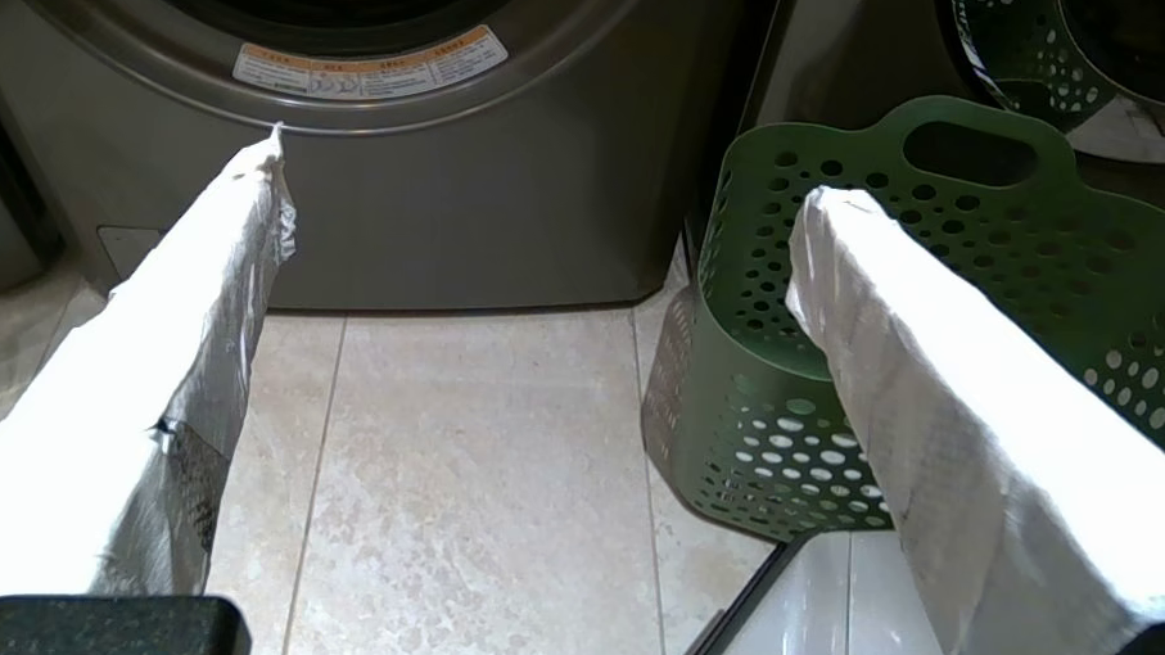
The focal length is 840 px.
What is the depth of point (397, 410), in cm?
91.3
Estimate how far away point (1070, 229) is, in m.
0.707
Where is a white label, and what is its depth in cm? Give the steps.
Pixel: (389, 77)
Edges: (236, 77), (507, 55)
Size in pixels = √((507 - 236)² + (77 - 55)²) = 272 px
Actual size ≈ 24.5 cm
Distance = focal length × actual size / size in pixels = 840 × 24.5 / 272 = 75.7 cm
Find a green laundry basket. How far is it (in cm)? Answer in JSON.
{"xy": [1114, 283], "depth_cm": 70.8}
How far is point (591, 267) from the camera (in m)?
0.930
